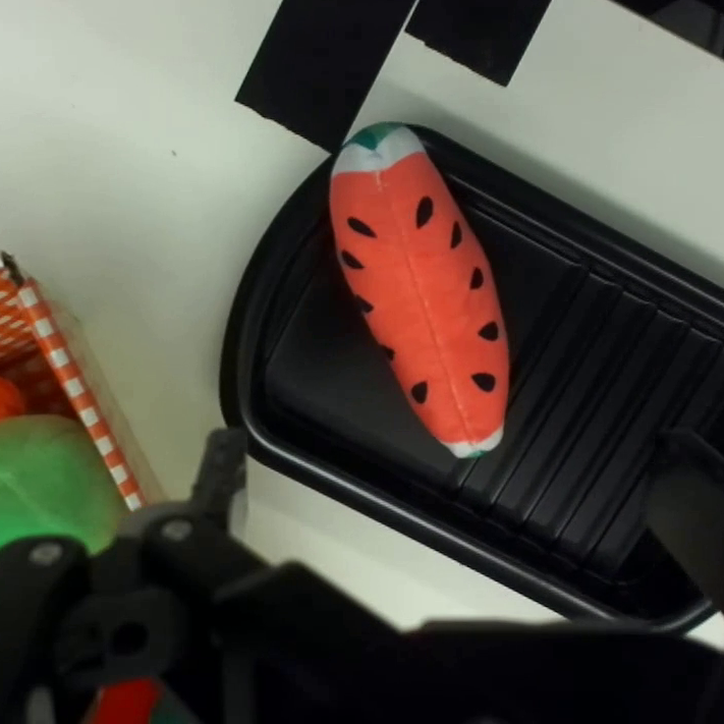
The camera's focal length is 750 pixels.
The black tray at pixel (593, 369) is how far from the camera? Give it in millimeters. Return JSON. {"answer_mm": 332}
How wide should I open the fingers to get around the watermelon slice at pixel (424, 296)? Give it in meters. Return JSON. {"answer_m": 0.053}
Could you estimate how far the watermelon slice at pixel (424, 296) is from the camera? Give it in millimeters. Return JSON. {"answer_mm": 279}
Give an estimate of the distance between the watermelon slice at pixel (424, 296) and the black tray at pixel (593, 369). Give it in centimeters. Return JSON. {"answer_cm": 10.3}
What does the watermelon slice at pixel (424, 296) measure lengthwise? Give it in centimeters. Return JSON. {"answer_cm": 13.0}
